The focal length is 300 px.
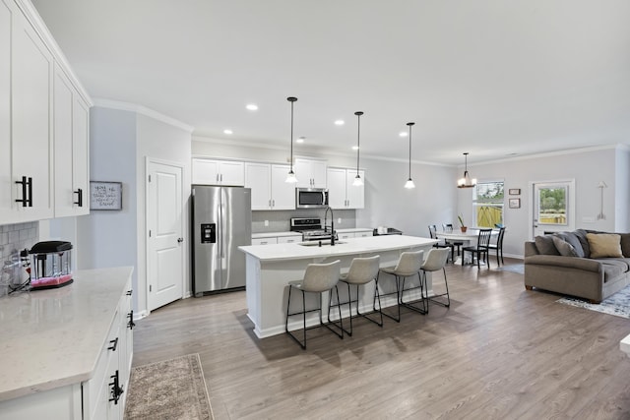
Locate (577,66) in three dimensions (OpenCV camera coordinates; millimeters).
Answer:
(2439, -1336, 2787)

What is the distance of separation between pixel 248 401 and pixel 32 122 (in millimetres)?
2188

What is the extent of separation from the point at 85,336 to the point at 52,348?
0.39ft

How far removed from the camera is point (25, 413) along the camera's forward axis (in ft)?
3.26

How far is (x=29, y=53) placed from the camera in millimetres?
1417

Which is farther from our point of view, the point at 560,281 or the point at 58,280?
the point at 560,281

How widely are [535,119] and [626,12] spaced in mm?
2768

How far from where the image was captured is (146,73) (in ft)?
9.50

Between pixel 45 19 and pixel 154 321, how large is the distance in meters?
3.20

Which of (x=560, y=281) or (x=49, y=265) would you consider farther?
(x=560, y=281)

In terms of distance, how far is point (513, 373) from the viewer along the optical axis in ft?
8.43

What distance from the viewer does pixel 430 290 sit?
464 cm

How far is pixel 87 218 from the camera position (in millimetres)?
3582

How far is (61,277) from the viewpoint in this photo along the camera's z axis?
210 cm

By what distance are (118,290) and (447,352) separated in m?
2.89

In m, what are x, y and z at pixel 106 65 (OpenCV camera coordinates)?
(-1.91, -1.32, 2.74)

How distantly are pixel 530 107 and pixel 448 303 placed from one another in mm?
2861

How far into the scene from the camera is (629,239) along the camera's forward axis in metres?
5.46

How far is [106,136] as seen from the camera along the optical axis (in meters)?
3.62

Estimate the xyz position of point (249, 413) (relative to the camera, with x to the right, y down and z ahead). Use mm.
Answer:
(-459, 1430, 2104)

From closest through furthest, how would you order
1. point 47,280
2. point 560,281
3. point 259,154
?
point 47,280
point 560,281
point 259,154

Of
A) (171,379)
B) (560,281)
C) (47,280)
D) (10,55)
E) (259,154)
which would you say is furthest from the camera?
(259,154)

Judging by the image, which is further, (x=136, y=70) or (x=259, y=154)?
(x=259, y=154)
